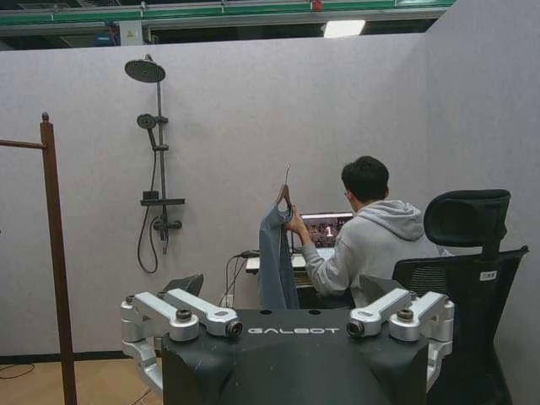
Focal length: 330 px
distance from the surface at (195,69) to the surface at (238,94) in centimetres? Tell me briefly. Straight line: 34 centimetres.
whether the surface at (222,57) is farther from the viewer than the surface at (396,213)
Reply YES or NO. YES
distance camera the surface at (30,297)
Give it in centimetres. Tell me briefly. About 232 centimetres.
